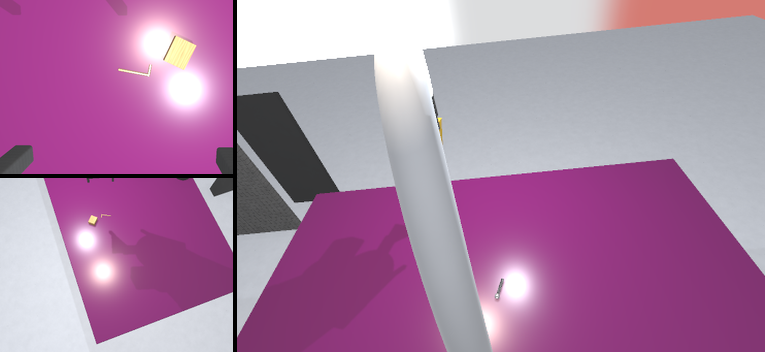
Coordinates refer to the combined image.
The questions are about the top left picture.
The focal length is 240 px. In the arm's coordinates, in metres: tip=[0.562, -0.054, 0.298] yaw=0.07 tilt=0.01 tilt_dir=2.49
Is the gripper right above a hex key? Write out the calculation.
Hex key: at (137, 72)
Where the gripper would land: (141, 76)
Gap right in the picture: about -0.005 m
Gap up in the picture: about 0.005 m
Picture right, in the arm's axes = (cos(yaw), sin(yaw)) = (cos(0.07), sin(0.07)) = (0.998, 0.070)
Picture up, in the arm's axes = (-sin(yaw), cos(yaw)) = (-0.070, 0.998)
Move = gap right * picture right + gap up * picture up = -0.005 * (0.998, 0.070) + 0.005 * (-0.070, 0.998) = (-0.005, 0.005) m
Target = tip + move = (0.562, -0.054) + (-0.005, 0.005) = (0.557, -0.049) m
Length of the move = sqrt((-0.005)^2 + 0.005^2) = 0.007 m
Lined up (within 0.02 m)? 0.007 < 0.02, so yes
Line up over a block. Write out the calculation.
Block: at (179, 52)
Where the gripper would land: (141, 76)
Gap right in the picture: about 0.049 m
Gap up in the picture: about 0.034 m
Picture right, in the arm's axes = (cos(yaw), sin(yaw)) = (cos(0.07), sin(0.07)) = (0.998, 0.070)
Picture up, in the arm's axes = (-sin(yaw), cos(yaw)) = (-0.070, 0.998)
Move = gap right * picture right + gap up * picture up = 0.049 * (0.998, 0.070) + 0.034 * (-0.070, 0.998) = (0.047, 0.037) m
Target = tip + move = (0.562, -0.054) + (0.047, 0.037) = (0.609, -0.017) m
Length of the move = sqrt(0.047^2 + 0.037^2) = 0.060 m
Lined up already (within 0.02 m)? 0.060 >= 0.02, so no
